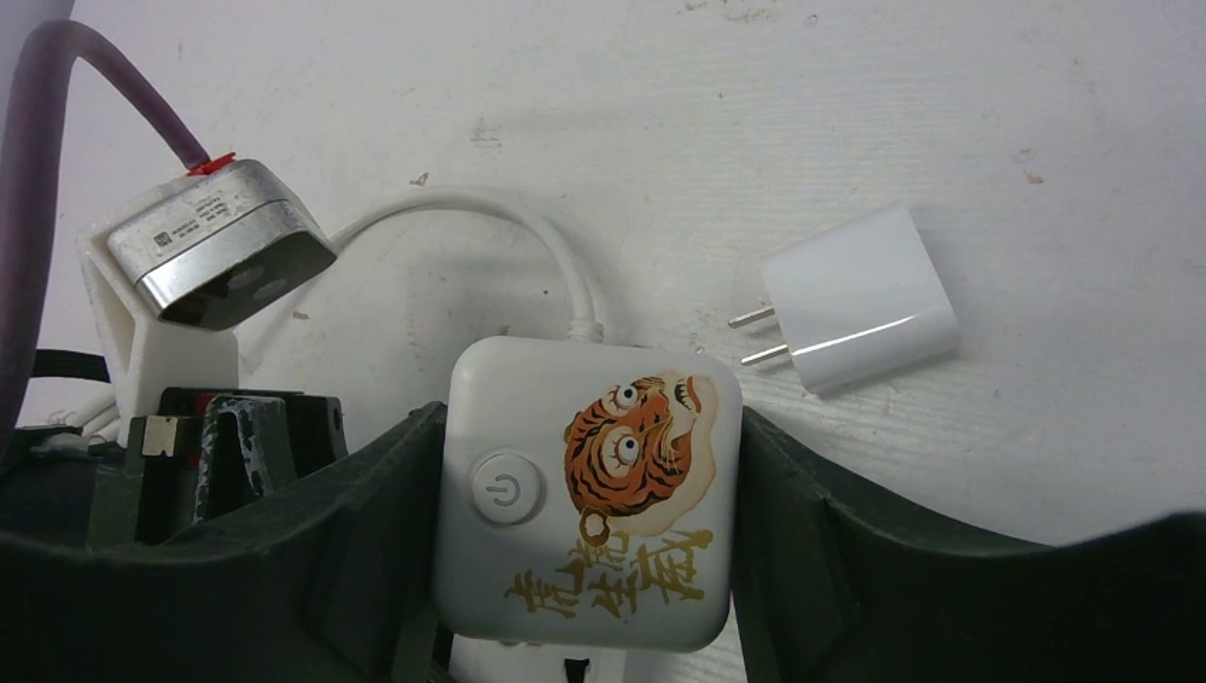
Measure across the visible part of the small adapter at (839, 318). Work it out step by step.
Real span ≈ 4.2 cm
Endpoints: (807, 240), (864, 378)
Span in the image = √((864 - 807)² + (378 - 240)²) = 149 px
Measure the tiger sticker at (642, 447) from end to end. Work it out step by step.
Real span ≈ 2.6 cm
Endpoints: (631, 384), (659, 534)
Span in the image = √((659 - 631)² + (534 - 384)²) = 153 px
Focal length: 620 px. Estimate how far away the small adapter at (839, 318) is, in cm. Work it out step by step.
Distance = focal length · real span / span in the image = 620 · 4.2 / 149 = 17.5 cm
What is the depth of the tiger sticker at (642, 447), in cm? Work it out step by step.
Distance = focal length · real span / span in the image = 620 · 2.6 / 153 = 10.5 cm
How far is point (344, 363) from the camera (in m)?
0.286
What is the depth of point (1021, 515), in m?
0.161
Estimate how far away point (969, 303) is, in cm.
17.6
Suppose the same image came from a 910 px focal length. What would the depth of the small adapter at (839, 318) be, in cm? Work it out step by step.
Distance = focal length · real span / span in the image = 910 · 4.2 / 149 = 25.7 cm
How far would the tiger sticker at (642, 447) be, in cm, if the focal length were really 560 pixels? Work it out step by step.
Distance = focal length · real span / span in the image = 560 · 2.6 / 153 = 9.5 cm
